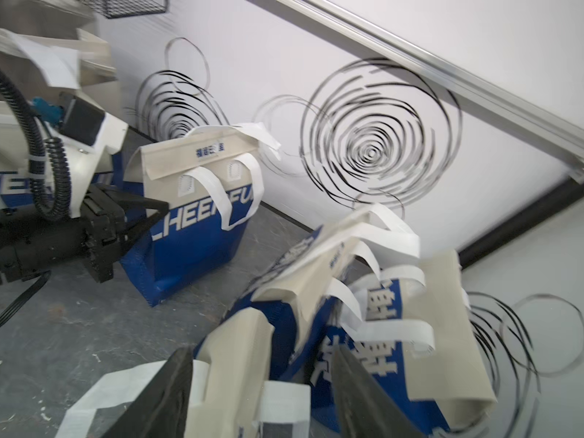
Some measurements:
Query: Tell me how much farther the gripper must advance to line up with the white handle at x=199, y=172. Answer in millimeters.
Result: about 232 millimeters
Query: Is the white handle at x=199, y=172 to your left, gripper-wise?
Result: yes
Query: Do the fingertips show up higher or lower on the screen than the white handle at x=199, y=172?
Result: lower
